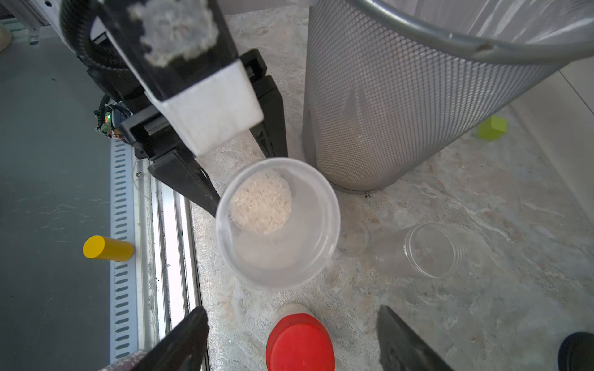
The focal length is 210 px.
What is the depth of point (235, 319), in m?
0.330
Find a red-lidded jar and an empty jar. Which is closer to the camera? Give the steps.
Red-lidded jar: pixel (301, 343), depth ≈ 21.0 cm
Empty jar: pixel (430, 250), depth ≈ 25.9 cm
Compare the depths: 21.0 < 25.9
Closer: red-lidded jar
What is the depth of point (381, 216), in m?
0.389
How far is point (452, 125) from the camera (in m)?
0.203
